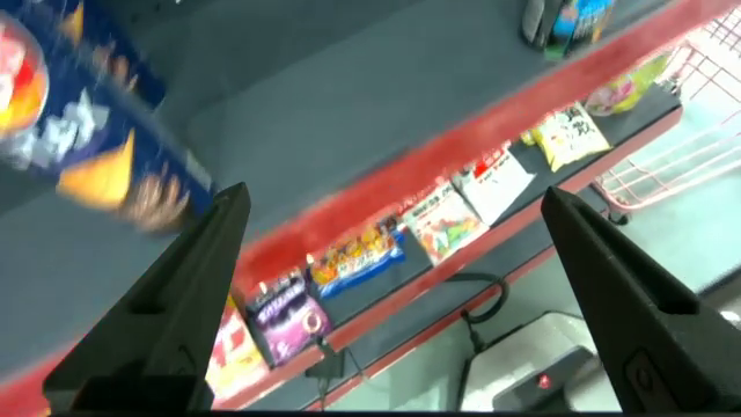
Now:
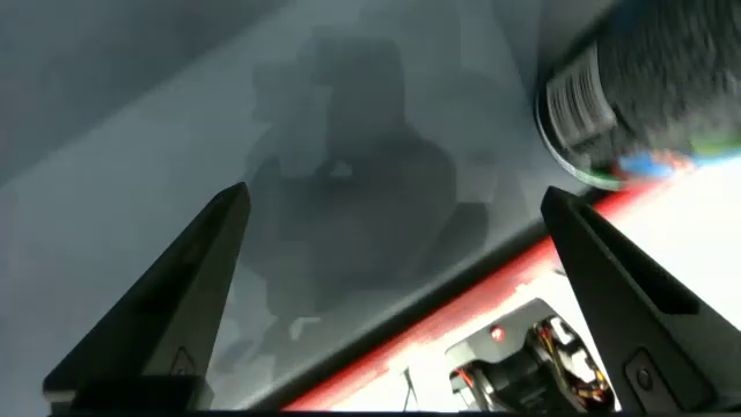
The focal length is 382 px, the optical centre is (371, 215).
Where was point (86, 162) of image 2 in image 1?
[310, 63]
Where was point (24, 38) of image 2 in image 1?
[286, 23]
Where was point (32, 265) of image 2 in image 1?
[282, 102]
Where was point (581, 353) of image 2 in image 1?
hidden
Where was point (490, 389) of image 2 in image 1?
out of view
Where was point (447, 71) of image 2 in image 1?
[484, 24]
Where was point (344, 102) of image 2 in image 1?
[435, 37]
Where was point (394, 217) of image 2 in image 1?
[462, 76]
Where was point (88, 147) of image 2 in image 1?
[312, 58]
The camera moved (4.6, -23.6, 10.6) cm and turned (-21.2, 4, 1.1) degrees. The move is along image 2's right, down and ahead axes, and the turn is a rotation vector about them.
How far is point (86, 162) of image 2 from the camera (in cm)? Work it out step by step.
In image 1: (310, 63)
Lens distortion: small
Without the rotation = (310, 63) rotated by (21.2, -4, -1.1) degrees = (256, -143)
Disparity in y = -143 − 162 = -305 px
Pixels from centre = -143 − 215 = -358 px
Depth = (focal length × move down − pixels from centre × move ahead) ÷ disparity = (382 × (-23.6) − (-358) × 10.6) ÷ (-305) = (-9015.2 − (-3794.8)) ÷ (-305) = -5220.4 ÷ (-305) = 17.1 cm
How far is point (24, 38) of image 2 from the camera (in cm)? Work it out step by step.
In image 1: (286, 23)
Lens distortion: small
Without the rotation = (286, 23) rotated by (21.2, -4, -1.1) degrees = (217, -213)
Disparity in y = -213 − 38 = -251 px
Pixels from centre = -213 − 215 = -428 px
Depth = (focal length × move down − pixels from centre × move ahead) ÷ disparity = (382 × (-23.6) − (-428) × 10.6) ÷ (-251) = (-9015.2 − (-4536.8)) ÷ (-251) = -4478.4 ÷ (-251) = 17.8 cm
